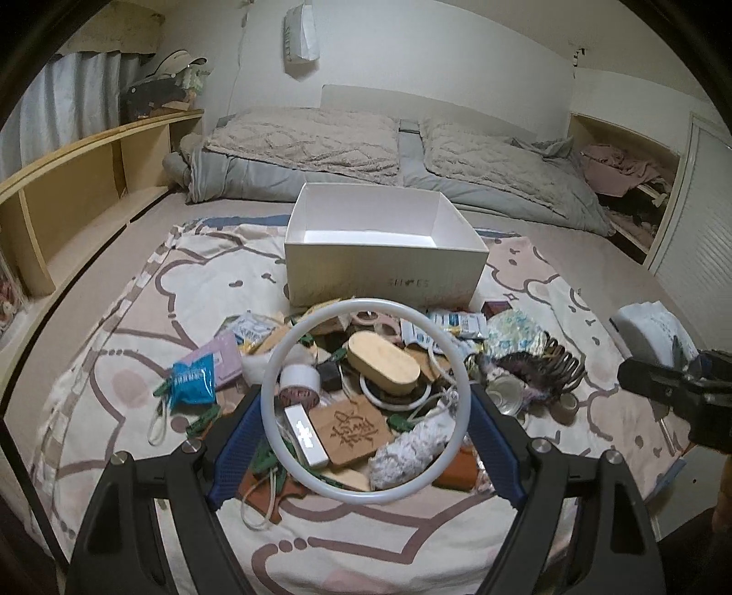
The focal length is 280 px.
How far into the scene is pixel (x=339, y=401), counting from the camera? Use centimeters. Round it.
about 28 cm
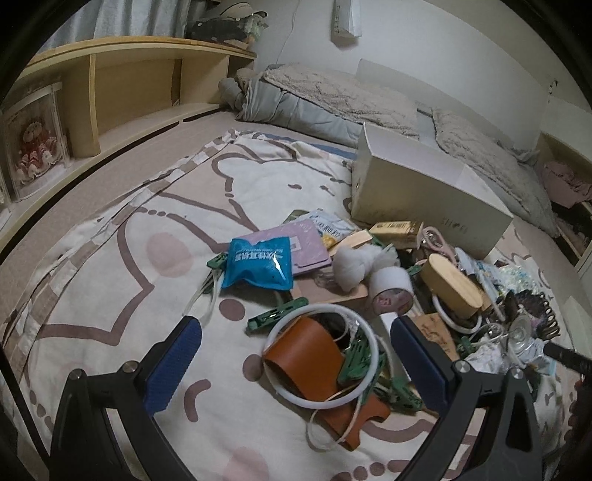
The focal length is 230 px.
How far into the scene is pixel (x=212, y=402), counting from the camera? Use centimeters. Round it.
about 12 cm
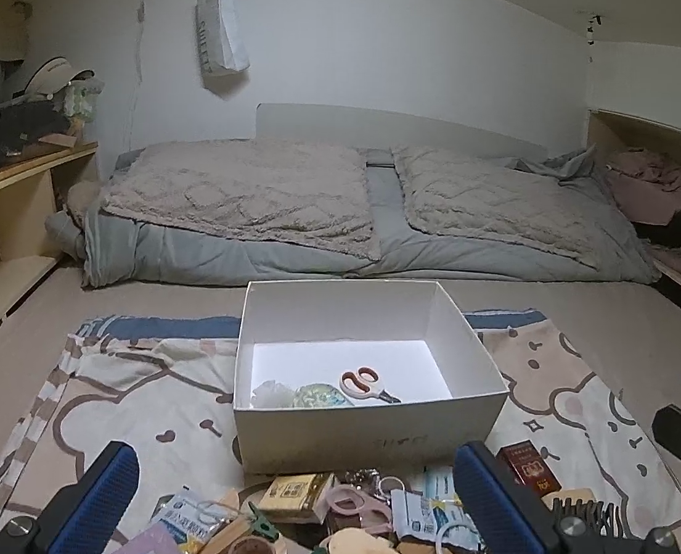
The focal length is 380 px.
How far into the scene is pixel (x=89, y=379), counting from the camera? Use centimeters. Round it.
about 45 cm
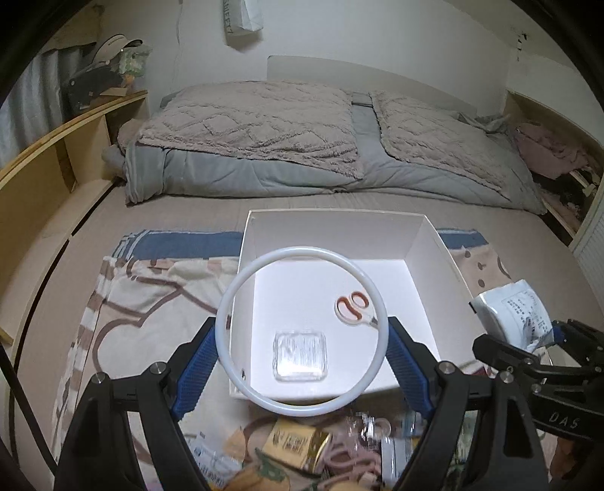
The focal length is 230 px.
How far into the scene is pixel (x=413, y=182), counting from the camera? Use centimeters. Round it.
about 69 cm
